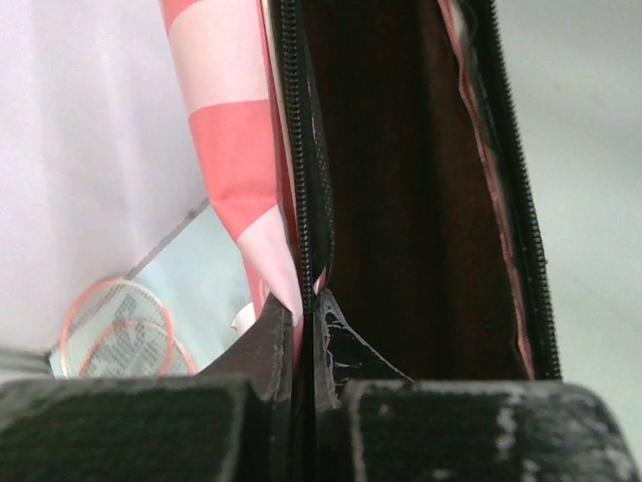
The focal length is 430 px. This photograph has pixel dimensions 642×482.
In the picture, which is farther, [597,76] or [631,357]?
[597,76]

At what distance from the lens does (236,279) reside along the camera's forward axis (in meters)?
0.641

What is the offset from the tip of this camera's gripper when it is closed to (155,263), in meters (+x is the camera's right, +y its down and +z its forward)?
(-0.272, 0.020, 0.567)

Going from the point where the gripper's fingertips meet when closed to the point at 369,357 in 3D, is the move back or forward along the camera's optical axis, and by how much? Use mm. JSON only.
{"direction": "back", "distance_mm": 63}

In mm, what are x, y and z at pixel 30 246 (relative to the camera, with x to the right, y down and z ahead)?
(-417, 8, 607)

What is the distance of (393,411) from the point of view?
33mm

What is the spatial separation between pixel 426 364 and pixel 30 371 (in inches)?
31.22

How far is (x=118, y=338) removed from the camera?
67.8 centimetres

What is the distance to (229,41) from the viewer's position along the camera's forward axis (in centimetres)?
8.7

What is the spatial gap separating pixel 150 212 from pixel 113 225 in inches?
2.32

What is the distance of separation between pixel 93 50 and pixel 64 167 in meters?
0.160

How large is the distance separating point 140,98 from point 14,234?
10.12 inches

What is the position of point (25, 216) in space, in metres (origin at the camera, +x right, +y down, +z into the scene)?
(-0.402, -0.033, 0.575)

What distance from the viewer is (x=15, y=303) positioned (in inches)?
25.88

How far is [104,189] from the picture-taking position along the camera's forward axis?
2.019 ft

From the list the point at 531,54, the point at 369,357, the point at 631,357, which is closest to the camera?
the point at 369,357

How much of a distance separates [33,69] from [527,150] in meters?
0.584

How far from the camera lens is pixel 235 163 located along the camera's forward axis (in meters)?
0.086

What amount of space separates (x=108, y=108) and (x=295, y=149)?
1.806 feet

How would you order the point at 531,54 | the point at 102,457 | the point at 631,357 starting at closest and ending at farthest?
the point at 102,457
the point at 631,357
the point at 531,54

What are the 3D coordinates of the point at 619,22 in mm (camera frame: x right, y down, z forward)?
(379, -277, 550)

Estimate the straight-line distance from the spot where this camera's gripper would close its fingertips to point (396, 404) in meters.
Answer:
0.117

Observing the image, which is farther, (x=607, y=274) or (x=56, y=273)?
(x=56, y=273)

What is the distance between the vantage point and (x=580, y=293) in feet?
1.510

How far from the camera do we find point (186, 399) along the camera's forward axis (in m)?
0.033

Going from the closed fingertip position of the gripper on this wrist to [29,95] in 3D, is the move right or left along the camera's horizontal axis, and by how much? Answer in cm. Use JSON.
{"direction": "left", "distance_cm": 32.9}

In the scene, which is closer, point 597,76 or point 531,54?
point 597,76
